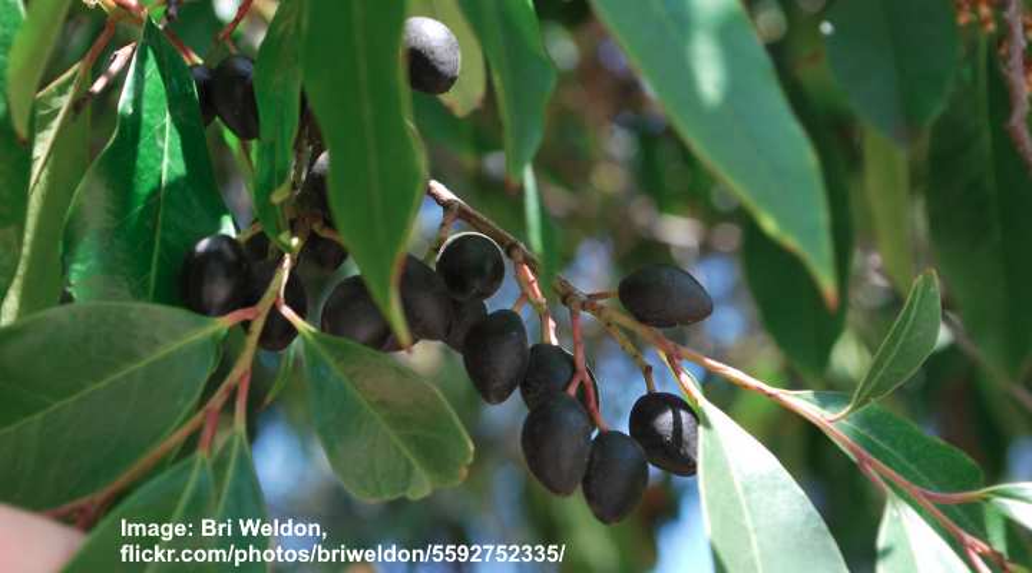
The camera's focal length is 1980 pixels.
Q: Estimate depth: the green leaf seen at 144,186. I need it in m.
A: 0.283 meters
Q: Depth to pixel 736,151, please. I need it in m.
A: 0.212 meters
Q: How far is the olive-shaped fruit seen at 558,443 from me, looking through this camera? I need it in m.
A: 0.265 meters
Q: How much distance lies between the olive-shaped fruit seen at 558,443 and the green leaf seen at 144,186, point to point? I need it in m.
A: 0.071 meters
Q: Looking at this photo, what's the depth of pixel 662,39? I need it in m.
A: 0.219 meters
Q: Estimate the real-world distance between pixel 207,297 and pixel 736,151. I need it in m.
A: 0.085 meters
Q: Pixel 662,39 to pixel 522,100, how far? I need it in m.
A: 0.024 meters
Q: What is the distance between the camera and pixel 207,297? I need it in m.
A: 0.264 meters
